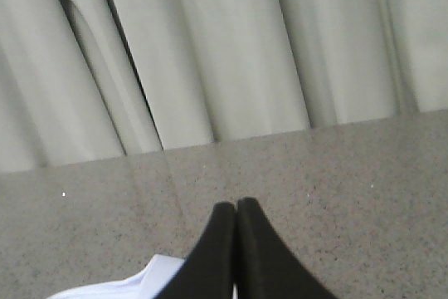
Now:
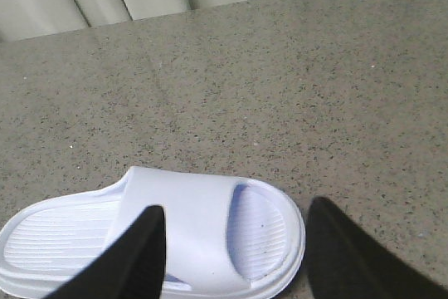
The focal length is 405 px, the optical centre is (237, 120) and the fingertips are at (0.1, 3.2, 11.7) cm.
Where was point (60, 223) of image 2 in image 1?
out of view
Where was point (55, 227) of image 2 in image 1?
out of view
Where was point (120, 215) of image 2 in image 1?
out of view
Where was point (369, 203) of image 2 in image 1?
[370, 297]
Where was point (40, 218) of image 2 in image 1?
out of view
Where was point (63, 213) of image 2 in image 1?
out of view
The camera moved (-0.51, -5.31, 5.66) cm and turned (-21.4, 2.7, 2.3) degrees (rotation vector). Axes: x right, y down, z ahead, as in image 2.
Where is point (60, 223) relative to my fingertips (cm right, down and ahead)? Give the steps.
In image 1: out of view, so can't triangulate
Depth by eye: about 32.0 cm
Right of the camera: about -13.8 cm
Down from the camera: about 8.0 cm
From the fingertips = (right, down, depth) - fingertips = (-13.8, 8.0, 32.0) - (0.1, 3.2, 11.7) = (-13.9, 4.8, 20.3) cm
Between the fingers? no
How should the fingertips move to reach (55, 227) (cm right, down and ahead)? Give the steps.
In image 1: out of view, so can't triangulate
Depth by eye: about 31.8 cm
Right of the camera: about -14.1 cm
Down from the camera: about 8.4 cm
From the fingertips = (right, down, depth) - fingertips = (-14.1, 8.4, 31.8) - (0.1, 3.2, 11.7) = (-14.2, 5.2, 20.1) cm
Between the fingers? no
